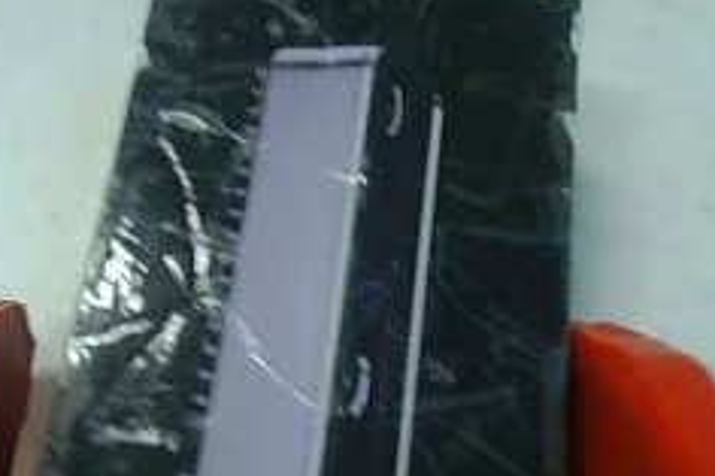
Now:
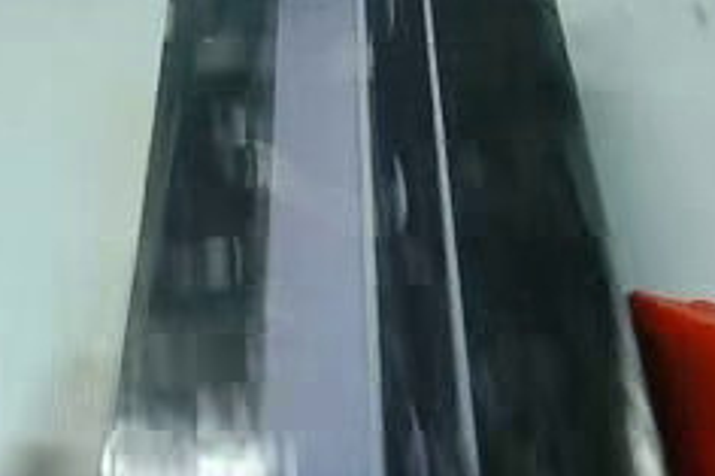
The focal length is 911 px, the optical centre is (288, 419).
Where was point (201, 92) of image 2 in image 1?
moved
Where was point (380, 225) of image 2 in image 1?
moved
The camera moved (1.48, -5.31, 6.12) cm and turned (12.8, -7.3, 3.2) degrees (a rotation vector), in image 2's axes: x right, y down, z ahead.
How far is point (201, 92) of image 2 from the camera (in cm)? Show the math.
In image 1: it moved, so can't triangulate
Depth ~ 13.2 cm
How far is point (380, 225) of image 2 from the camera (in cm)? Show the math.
In image 1: it moved, so can't triangulate
Depth ~ 11.4 cm
